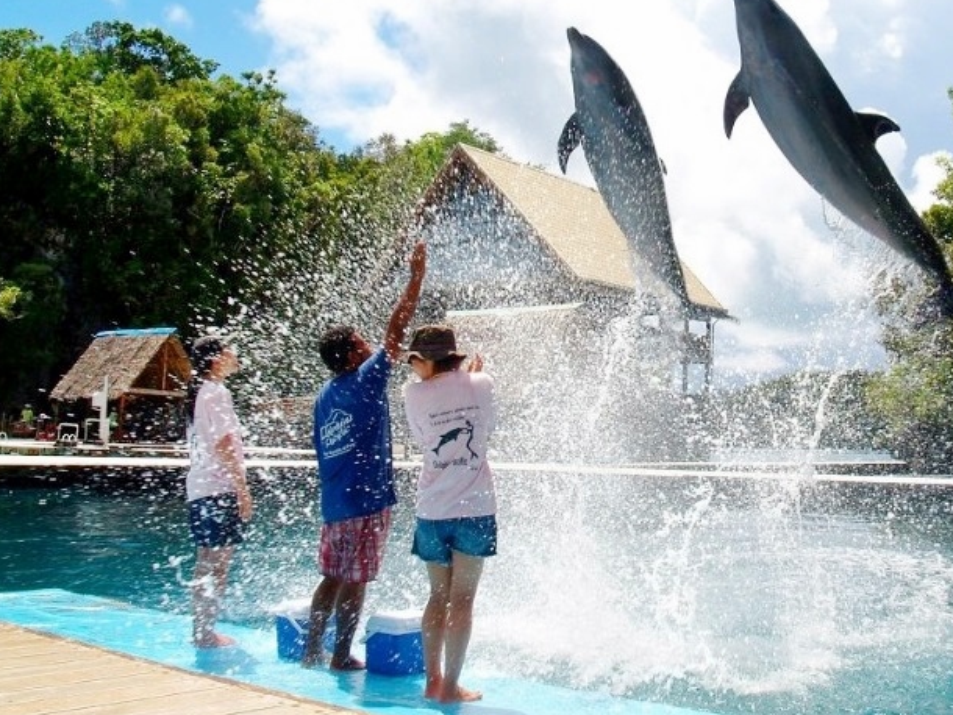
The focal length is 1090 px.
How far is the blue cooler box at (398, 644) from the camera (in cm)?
471.9
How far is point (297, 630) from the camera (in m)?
5.035
